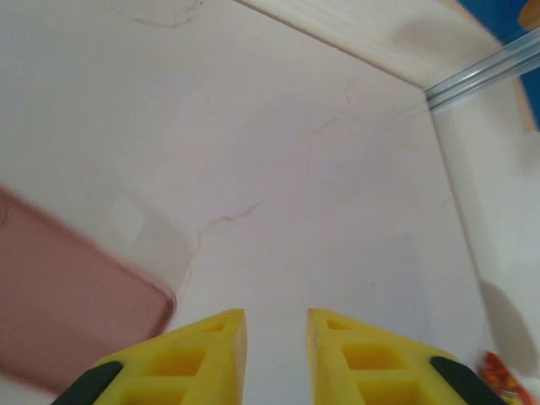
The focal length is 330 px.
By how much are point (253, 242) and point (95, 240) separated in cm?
11.8

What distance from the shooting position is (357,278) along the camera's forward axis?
1.121 feet

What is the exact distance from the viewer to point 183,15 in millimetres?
291

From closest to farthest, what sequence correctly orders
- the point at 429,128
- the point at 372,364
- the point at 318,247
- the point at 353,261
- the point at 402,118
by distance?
the point at 372,364 < the point at 318,247 < the point at 353,261 < the point at 402,118 < the point at 429,128

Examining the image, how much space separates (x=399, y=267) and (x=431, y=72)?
35.6cm

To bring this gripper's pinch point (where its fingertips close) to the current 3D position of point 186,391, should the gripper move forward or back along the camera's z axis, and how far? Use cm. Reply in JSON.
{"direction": "back", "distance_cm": 3.6}

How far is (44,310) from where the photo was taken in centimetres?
17.4

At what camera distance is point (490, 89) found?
1.821 feet

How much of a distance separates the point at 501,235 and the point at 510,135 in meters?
0.164

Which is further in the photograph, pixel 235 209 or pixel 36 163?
pixel 235 209

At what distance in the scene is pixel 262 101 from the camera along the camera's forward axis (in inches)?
12.80

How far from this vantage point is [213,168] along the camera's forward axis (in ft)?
0.879

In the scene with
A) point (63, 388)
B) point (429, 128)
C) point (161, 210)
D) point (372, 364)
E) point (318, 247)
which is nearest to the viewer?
point (372, 364)

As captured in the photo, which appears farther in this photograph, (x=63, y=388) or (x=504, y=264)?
(x=504, y=264)

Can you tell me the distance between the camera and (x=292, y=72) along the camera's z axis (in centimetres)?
36.7

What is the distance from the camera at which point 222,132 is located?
28.3 cm

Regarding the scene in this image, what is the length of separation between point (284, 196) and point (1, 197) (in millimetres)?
206

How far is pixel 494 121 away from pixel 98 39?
591 mm

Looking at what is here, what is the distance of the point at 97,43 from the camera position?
234 mm

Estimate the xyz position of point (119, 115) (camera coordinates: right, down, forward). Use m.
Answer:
(-0.106, -0.061, 0.230)

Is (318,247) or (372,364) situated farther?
(318,247)

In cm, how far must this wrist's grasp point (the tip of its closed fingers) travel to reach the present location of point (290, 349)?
19.3

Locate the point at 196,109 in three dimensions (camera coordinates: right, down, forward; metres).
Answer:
(-0.061, -0.076, 0.273)

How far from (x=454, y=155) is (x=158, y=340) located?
633 millimetres

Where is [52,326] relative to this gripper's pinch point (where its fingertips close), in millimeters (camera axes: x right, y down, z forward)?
(-117, 31, 81)

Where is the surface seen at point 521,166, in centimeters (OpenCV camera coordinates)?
(39.9, -5.6, 52.3)

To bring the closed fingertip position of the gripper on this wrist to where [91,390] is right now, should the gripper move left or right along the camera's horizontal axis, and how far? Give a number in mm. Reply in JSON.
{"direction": "left", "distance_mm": 31}
